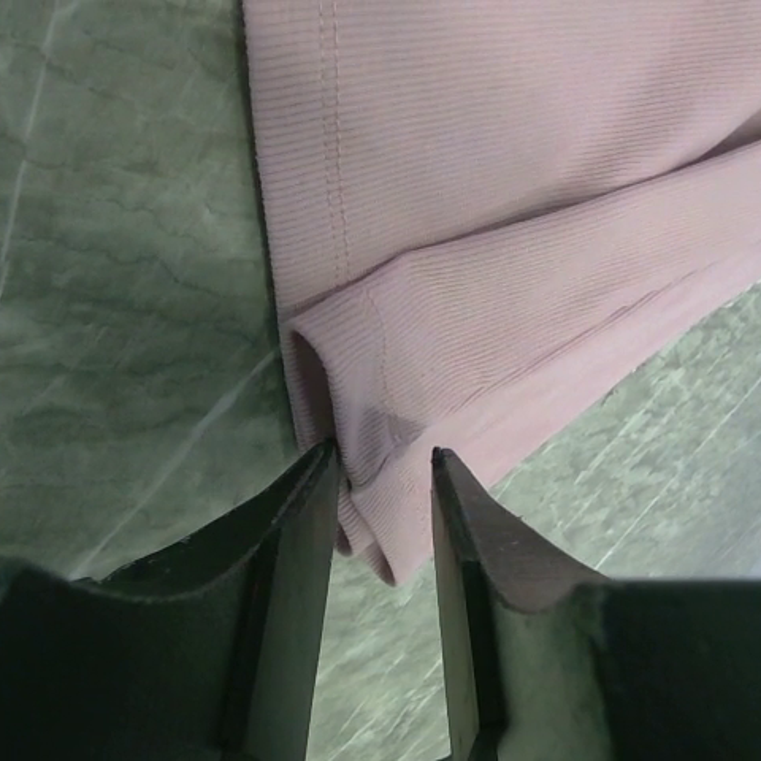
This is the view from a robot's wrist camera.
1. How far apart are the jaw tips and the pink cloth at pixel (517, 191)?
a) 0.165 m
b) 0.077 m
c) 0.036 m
b
